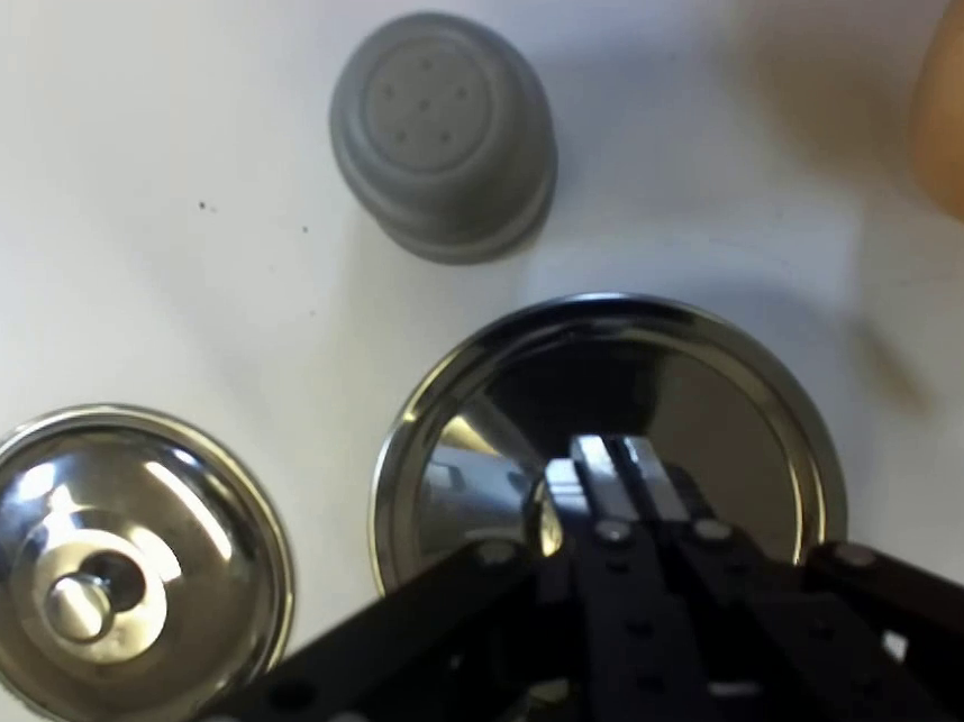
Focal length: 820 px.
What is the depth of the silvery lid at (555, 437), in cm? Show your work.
Actual span ~ 10.1 cm
Edge pixels: (380, 451), (823, 418)
Apparent span = sqrt((823 - 380)**2 + (451 - 418)**2) = 444 px
Distance = focal length * actual span / apparent span = 820 * 10.1 / 444 = 18.7 cm
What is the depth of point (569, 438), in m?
0.191
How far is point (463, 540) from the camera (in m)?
0.197
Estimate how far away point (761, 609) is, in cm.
10.3
